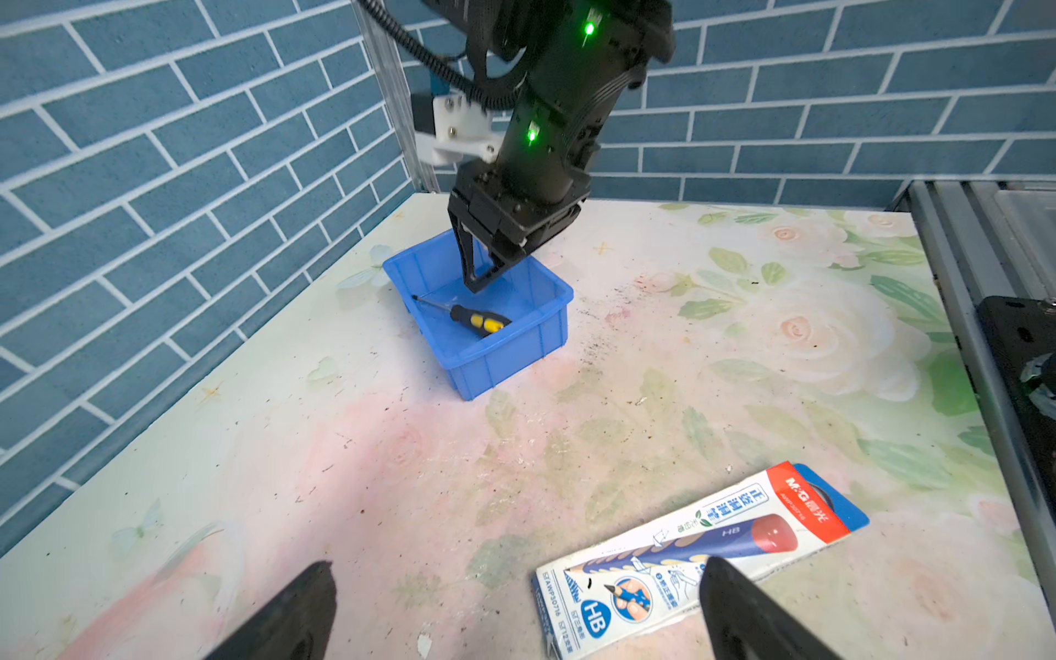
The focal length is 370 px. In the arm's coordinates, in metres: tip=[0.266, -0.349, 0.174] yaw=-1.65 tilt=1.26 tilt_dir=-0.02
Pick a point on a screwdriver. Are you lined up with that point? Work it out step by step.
Screwdriver: pixel (474, 322)
Where the gripper would land if lowered straight down: (567, 654)
Error right in the image ≈ -0.073 m
Error up in the image ≈ 0.260 m
Image right, in the arm's axes = (cos(yaw), sin(yaw)) = (cos(-1.65), sin(-1.65)) = (-0.079, -0.997)
Image up, in the arm's axes = (-sin(yaw), cos(yaw)) = (0.997, -0.079)
Move = error right × image right + error up × image up = -0.073 × (-0.079, -0.997) + 0.260 × (0.997, -0.079) = (0.265, 0.052) m
Target = tip + move = (0.266, -0.349) + (0.265, 0.052) = (0.531, -0.297) m
Length of the move = √(0.265² + 0.052²) = 0.270 m
Lined up (within 0.02 m)? 0.270 ≥ 0.02, so no
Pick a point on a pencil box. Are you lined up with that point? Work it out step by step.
Pencil box: pixel (617, 589)
Where the gripper would land if lowered straight down: (567, 654)
Error right in the image ≈ 0.034 m
Error up in the image ≈ 0.028 m
Image right, in the arm's axes = (cos(yaw), sin(yaw)) = (cos(-1.65), sin(-1.65)) = (-0.079, -0.997)
Image up, in the arm's axes = (-sin(yaw), cos(yaw)) = (0.997, -0.079)
Move = error right × image right + error up × image up = 0.034 × (-0.079, -0.997) + 0.028 × (0.997, -0.079) = (0.025, -0.036) m
Target = tip + move = (0.266, -0.349) + (0.025, -0.036) = (0.291, -0.385) m
Length of the move = √(0.025² + (-0.036)²) = 0.044 m
Lined up (within 0.02 m)? 0.044 ≥ 0.02, so no
